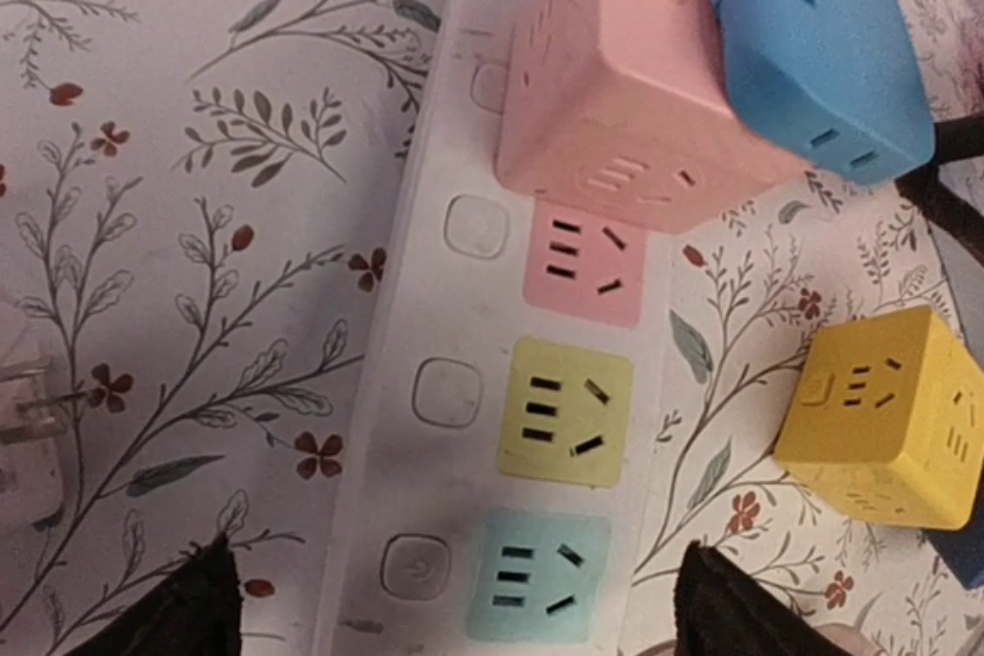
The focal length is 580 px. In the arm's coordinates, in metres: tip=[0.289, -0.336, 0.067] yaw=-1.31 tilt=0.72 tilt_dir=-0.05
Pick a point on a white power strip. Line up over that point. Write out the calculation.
White power strip: pixel (475, 587)
Spot straight below the gripper: (424, 549)
Error right in the picture ≈ 0.012 m
Error up in the picture ≈ -0.009 m
Picture right, in the arm's axes = (cos(yaw), sin(yaw)) = (cos(-1.31), sin(-1.31)) = (0.258, -0.966)
Picture up, in the arm's axes = (-sin(yaw), cos(yaw)) = (0.966, 0.258)
Move = error right × picture right + error up × picture up = 0.012 × (0.258, -0.966) + (-0.009) × (0.966, 0.258) = (-0.006, -0.014) m
New position = tip + move = (0.289, -0.336) + (-0.006, -0.014) = (0.283, -0.350) m
Distance to move = √((-0.006)² + (-0.014)²) = 0.015 m
Already lined up (within 0.02 m)? 0.015 < 0.02, so yes
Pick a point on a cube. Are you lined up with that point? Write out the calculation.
Cube: pixel (887, 425)
Spot straight below the gripper: (424, 549)
Error right in the picture ≈ 0.139 m
Error up in the picture ≈ 0.022 m
Picture right, in the arm's axes = (cos(yaw), sin(yaw)) = (cos(-1.31), sin(-1.31)) = (0.258, -0.966)
Picture up, in the arm's axes = (-sin(yaw), cos(yaw)) = (0.966, 0.258)
Move = error right × picture right + error up × picture up = 0.139 × (0.258, -0.966) + 0.022 × (0.966, 0.258) = (0.057, -0.129) m
New position = tip + move = (0.289, -0.336) + (0.057, -0.129) = (0.346, -0.465) m
Distance to move = √(0.057² + (-0.129)²) = 0.141 m
Lined up (within 0.02 m)? 0.141 ≥ 0.02, so no
